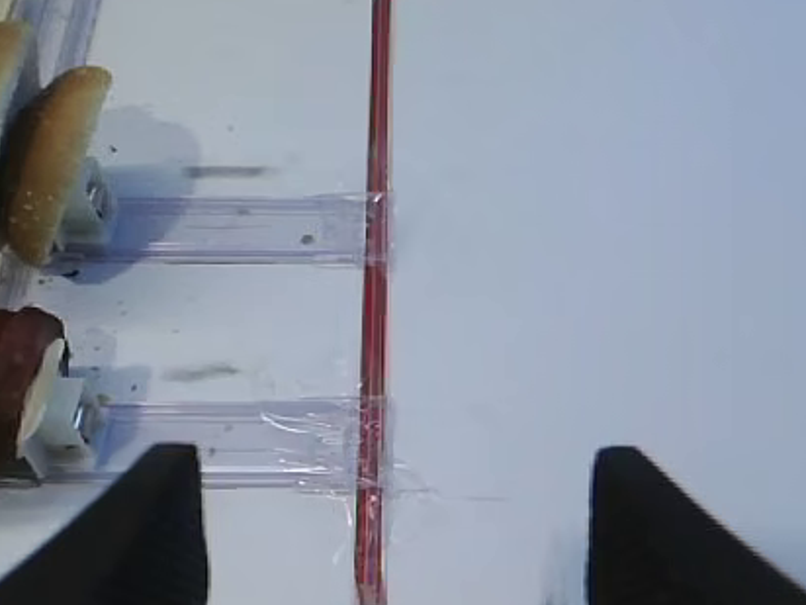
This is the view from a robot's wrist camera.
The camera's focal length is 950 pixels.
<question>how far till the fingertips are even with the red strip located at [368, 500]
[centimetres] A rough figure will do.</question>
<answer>22 cm.</answer>
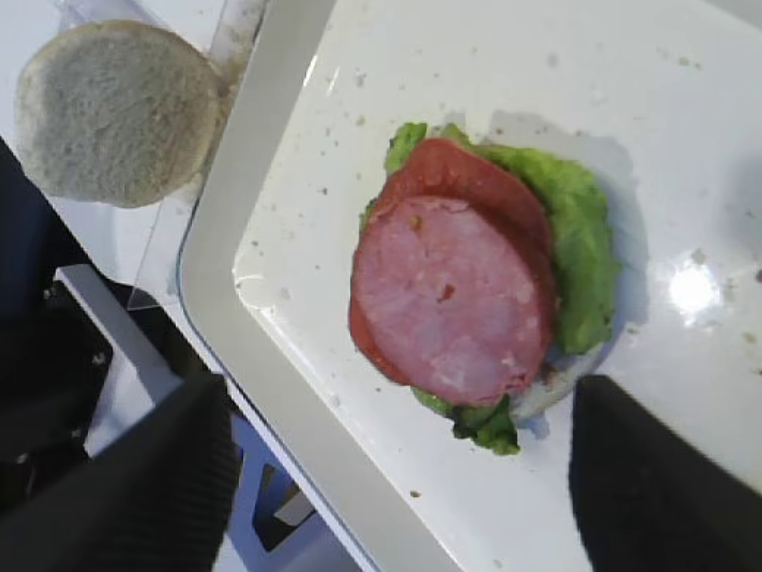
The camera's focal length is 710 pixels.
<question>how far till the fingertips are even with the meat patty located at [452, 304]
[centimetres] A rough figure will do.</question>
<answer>9 cm.</answer>
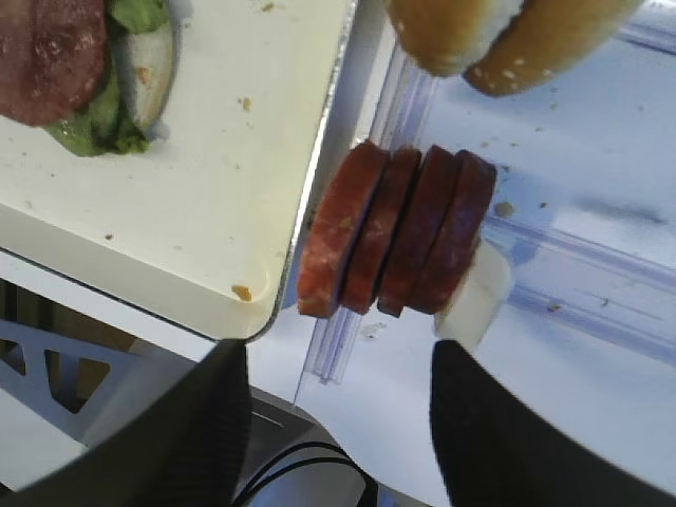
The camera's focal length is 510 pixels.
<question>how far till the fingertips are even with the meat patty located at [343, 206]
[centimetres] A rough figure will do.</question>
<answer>5 cm.</answer>
